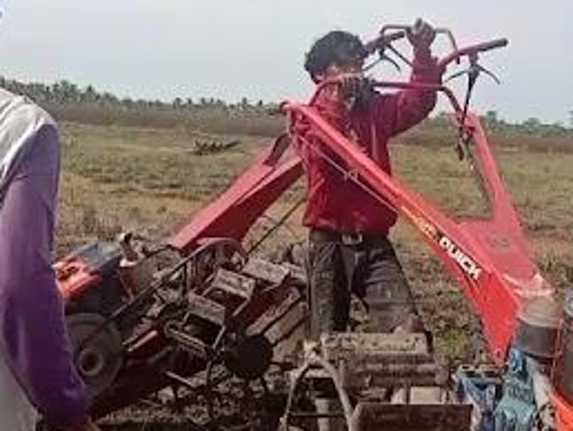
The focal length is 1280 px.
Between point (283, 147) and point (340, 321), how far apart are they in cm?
87

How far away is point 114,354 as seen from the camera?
17.9 ft

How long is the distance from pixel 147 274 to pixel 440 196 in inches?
97.3

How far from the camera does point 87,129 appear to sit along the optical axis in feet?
45.7

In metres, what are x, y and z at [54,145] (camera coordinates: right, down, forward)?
(-0.42, -0.12, 2.32)

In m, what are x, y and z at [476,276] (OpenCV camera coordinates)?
(0.65, 0.21, 4.38)

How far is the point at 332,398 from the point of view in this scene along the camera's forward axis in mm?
4714

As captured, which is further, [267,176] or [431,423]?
[267,176]

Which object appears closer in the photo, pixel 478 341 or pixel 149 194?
pixel 478 341

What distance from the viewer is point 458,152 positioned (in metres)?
5.22

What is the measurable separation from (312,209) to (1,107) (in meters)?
3.31

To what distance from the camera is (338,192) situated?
5.51m

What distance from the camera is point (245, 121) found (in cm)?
1122

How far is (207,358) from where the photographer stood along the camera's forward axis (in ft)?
18.3

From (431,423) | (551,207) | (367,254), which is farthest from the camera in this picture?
(551,207)

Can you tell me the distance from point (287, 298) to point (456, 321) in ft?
9.51

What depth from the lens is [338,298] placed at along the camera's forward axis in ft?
18.1

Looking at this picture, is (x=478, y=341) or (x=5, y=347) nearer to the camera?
(x=5, y=347)

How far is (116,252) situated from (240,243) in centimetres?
63

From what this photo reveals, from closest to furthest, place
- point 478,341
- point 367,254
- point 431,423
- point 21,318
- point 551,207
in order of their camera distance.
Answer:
point 21,318 < point 431,423 < point 367,254 < point 478,341 < point 551,207

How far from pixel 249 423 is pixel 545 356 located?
7.34 feet

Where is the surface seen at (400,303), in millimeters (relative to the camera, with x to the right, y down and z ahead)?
(485, 372, 5423)

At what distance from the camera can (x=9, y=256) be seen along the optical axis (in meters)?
2.21
